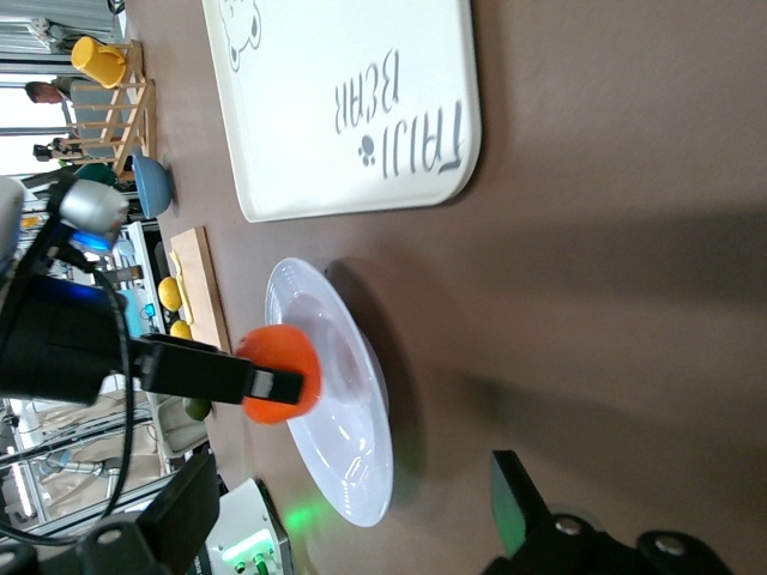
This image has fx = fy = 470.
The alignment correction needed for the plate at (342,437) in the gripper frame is 3 cm left and 10 cm down.
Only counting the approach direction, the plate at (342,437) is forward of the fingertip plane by 24 cm.
